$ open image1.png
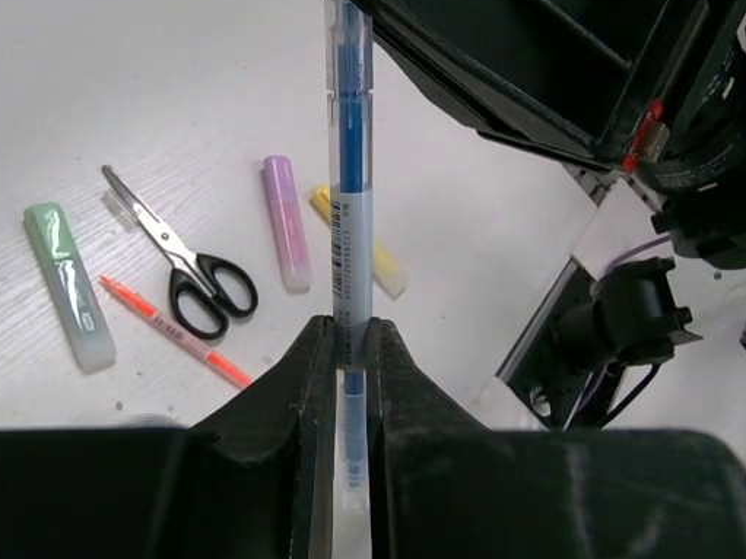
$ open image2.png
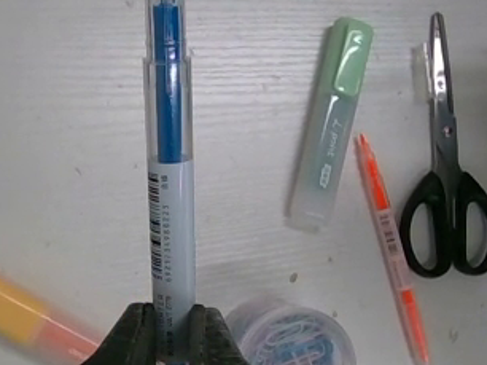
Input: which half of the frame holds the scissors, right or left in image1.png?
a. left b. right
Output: a
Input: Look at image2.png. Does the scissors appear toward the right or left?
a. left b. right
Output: b
